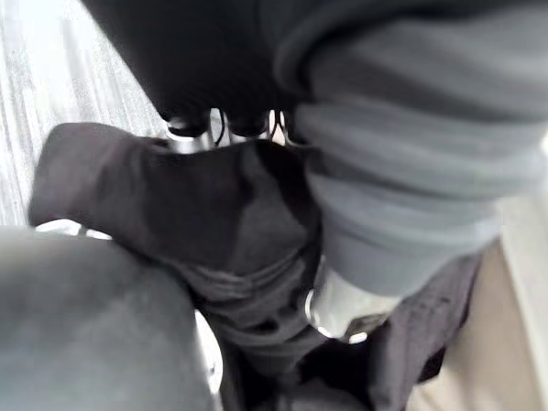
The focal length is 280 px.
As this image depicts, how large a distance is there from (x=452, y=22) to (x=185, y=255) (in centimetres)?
10.5

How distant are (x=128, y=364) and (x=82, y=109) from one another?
2.521 ft

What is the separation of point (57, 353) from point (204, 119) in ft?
0.302

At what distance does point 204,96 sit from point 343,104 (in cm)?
4.4

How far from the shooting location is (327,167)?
8.0 centimetres

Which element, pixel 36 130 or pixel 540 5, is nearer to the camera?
pixel 540 5

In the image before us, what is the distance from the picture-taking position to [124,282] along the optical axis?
11.3 centimetres

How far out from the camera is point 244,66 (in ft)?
0.252

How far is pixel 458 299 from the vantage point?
188mm

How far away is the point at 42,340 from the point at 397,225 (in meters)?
0.112

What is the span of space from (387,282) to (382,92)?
58 mm

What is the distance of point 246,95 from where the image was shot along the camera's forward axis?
88 mm

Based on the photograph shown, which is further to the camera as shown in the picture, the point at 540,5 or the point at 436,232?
the point at 436,232

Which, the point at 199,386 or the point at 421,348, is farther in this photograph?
the point at 421,348

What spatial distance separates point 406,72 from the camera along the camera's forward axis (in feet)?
0.191

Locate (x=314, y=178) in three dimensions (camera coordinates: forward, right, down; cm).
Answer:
(8.4, 1.2, -0.8)

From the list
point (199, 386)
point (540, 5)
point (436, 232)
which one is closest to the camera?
point (540, 5)

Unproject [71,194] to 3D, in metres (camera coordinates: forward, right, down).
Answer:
(0.118, -0.085, -0.004)

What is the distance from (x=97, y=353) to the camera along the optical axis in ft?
0.304

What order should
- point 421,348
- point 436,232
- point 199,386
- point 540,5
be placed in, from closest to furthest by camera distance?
point 540,5
point 436,232
point 199,386
point 421,348

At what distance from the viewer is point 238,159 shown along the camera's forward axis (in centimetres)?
10.7

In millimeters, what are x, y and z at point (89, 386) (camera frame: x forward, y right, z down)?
(92, -63, 62)

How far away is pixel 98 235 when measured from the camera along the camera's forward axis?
0.391 ft
